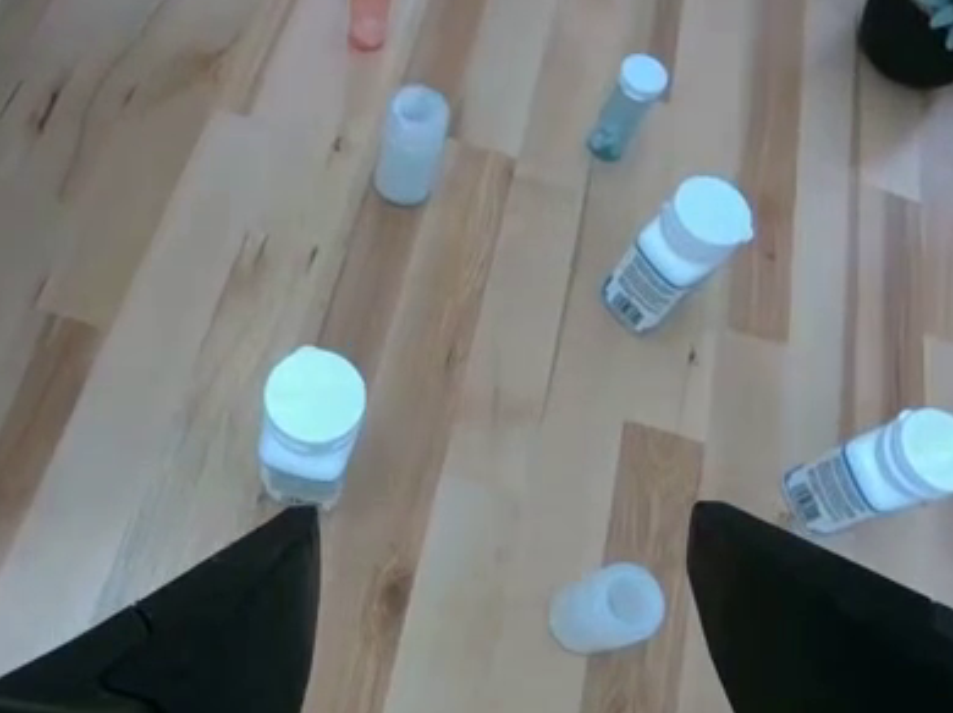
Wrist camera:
**Question:** Which direction in the image, down or up, should the white medicine bottle at (314, 394) be moved toward the labelled bottle at (646, 76)?
**Answer:** up

**Question:** To line up with the labelled bottle at (646, 76), should the gripper slide right or left?
**Answer:** right

**Question:** Which way across the photo must the white medicine bottle at (314, 394) be dragged so that it reaches the labelled bottle at (646, 76)? Answer right or left.
**Answer:** right

